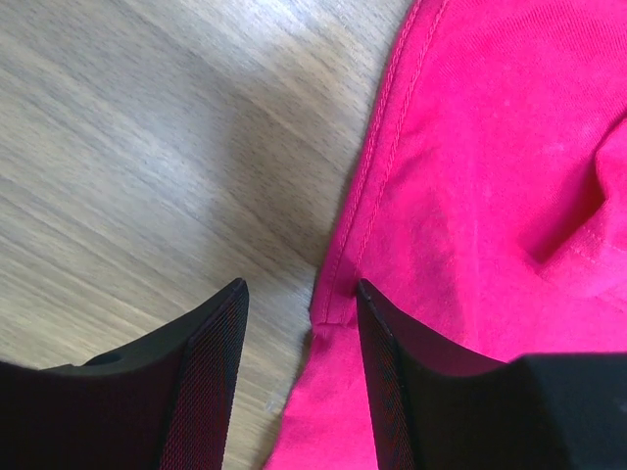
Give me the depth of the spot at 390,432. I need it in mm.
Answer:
82 millimetres
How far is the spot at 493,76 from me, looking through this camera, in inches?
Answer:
5.0 inches
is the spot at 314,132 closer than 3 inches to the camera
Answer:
No
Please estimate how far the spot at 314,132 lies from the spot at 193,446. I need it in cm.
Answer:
9.9 centimetres
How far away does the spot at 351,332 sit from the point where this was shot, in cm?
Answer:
16.1 centimetres
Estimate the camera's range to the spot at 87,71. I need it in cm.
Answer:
12.0 centimetres
